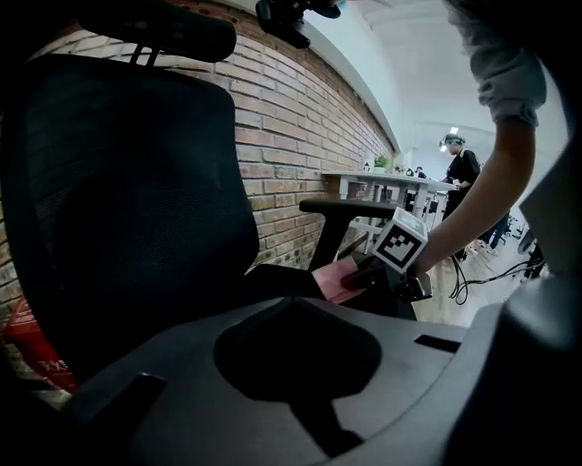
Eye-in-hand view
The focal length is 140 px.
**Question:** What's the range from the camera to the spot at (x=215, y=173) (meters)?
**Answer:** 0.272 metres

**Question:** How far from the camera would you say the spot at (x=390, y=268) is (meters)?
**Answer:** 0.220 metres

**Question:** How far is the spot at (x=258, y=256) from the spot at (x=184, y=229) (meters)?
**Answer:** 0.387 metres

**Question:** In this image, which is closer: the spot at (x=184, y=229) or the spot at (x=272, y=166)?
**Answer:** the spot at (x=184, y=229)

